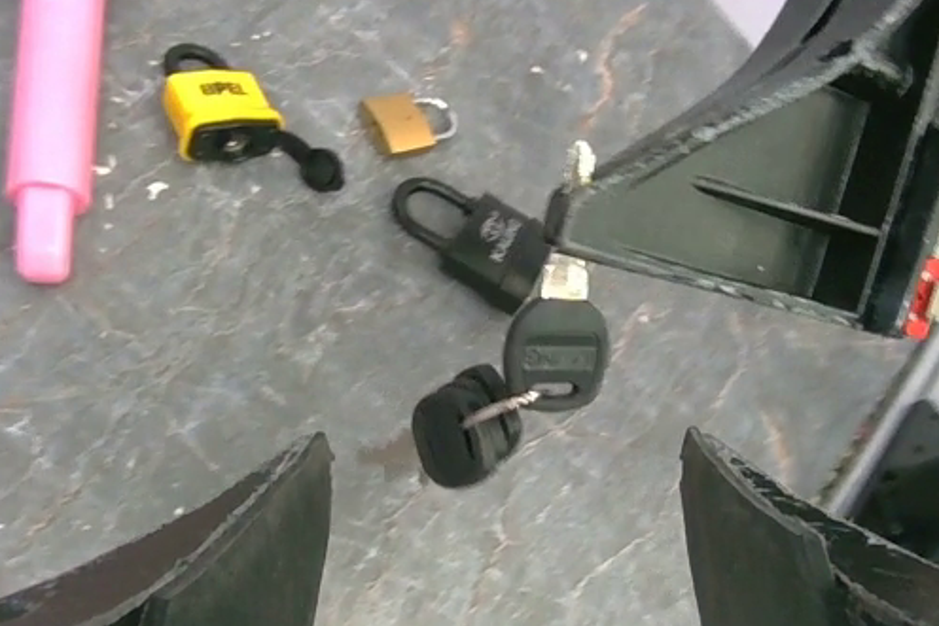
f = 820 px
[request] What's the camera depth reading for the key at pixel <559, 348>? No need to be exact. Answer in a sentence.
[reply] From the lens, the key at pixel <559, 348> is about 20 centimetres away.
[request] How long is a straight line from the fingertips to the black padlock at pixel <483, 237>? No need to be exact. Answer in a sentence.
[reply] The gap from the gripper tips to the black padlock at pixel <483, 237> is around 29 centimetres.
[request] Is the arm lined up on the key at pixel <559, 348>, give or take 1.1 centimetres?
[reply] no
